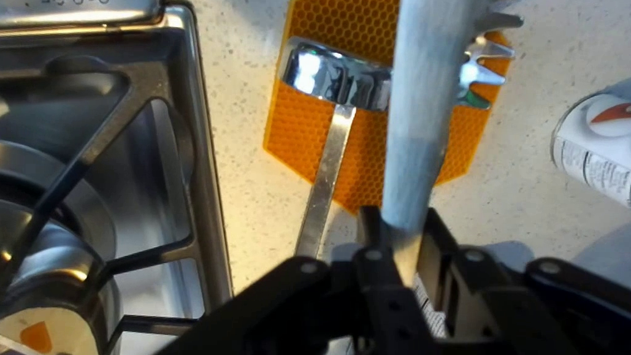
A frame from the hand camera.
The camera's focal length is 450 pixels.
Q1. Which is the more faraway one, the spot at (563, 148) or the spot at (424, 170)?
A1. spot at (563, 148)

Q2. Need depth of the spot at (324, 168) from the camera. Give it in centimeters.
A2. 31.8

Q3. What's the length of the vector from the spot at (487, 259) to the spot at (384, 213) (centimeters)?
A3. 4.0

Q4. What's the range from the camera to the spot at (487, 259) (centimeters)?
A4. 12.6

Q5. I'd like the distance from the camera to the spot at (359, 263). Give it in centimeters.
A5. 12.3

